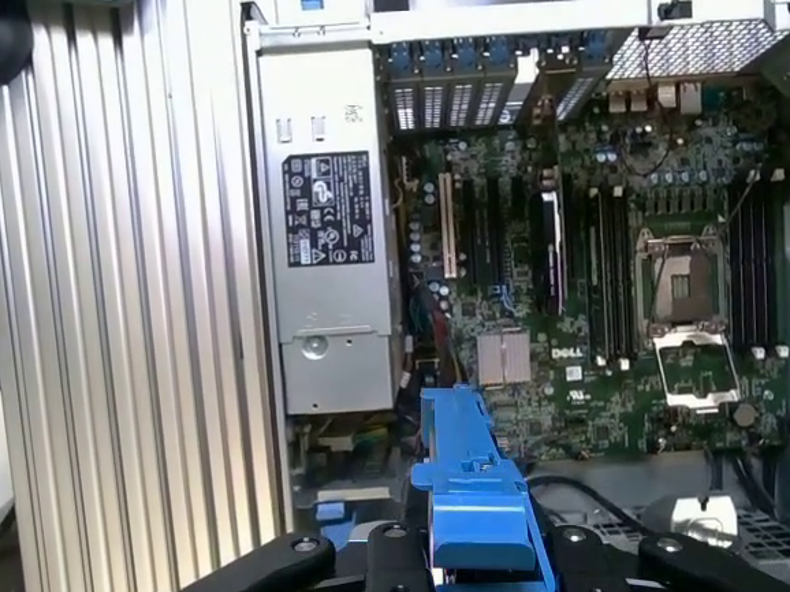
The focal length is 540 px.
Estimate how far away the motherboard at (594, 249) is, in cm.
46.7
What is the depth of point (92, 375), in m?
0.500
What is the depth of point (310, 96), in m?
0.312
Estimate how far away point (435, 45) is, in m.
0.326
